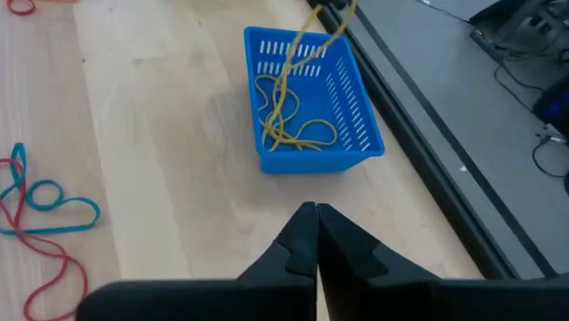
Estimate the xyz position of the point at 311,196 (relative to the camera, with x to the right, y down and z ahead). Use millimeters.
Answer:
(26, 34, 291)

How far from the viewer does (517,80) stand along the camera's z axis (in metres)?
2.02

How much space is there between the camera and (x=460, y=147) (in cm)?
158.0

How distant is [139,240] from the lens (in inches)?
9.34

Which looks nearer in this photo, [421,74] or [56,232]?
[56,232]

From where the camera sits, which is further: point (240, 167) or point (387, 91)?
point (387, 91)

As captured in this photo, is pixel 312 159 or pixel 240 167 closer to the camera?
pixel 312 159

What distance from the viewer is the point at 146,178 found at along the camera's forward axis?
26.4 centimetres

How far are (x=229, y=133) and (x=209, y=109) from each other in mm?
35

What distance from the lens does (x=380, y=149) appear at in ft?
0.86

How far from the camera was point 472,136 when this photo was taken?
1.65 meters

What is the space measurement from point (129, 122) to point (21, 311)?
16.4 centimetres

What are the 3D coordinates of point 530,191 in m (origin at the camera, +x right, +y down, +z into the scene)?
(1.269, 0.160, 1.534)

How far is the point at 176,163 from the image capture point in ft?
0.91

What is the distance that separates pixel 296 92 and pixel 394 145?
12.8 centimetres

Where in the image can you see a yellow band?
(309,27)

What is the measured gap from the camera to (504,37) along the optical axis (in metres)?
2.25

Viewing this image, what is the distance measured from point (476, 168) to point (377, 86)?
1462mm
